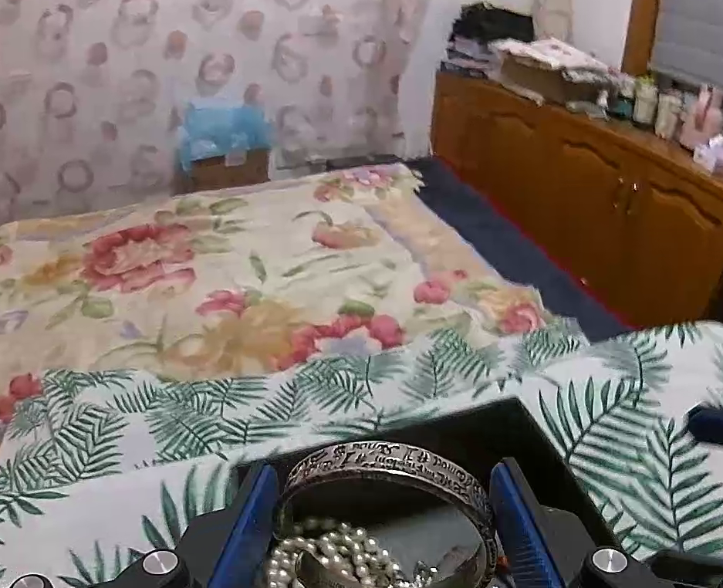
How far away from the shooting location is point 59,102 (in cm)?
144.8

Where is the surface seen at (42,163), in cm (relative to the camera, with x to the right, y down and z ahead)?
(-126.2, -55.5, 152.6)

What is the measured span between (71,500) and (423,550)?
0.182m

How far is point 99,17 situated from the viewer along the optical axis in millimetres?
1356

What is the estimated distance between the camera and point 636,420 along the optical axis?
26.1cm

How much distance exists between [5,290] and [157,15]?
4.048ft

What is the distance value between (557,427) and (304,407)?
1.324 feet

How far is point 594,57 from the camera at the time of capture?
1.676m

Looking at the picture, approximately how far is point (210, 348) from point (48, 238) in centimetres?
66.4

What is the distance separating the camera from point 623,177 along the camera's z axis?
1.286 m

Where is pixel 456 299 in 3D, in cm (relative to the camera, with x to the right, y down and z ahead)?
(17.3, 0.9, 85.9)

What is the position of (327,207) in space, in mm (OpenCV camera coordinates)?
(-85, -215, 1174)

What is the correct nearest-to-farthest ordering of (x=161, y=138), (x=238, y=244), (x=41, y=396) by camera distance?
(x=41, y=396), (x=238, y=244), (x=161, y=138)

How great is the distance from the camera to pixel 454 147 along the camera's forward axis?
2.077 m

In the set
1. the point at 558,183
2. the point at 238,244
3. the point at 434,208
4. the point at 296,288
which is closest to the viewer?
the point at 296,288

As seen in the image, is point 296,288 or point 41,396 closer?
point 41,396

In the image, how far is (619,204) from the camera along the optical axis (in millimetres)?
1316

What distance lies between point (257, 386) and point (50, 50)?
64.02 inches

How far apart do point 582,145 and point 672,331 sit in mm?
1284

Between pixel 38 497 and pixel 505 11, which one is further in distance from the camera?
pixel 505 11

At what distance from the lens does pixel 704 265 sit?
1073 millimetres

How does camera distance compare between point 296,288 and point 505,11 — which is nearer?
point 296,288

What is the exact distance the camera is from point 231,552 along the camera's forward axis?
79 mm
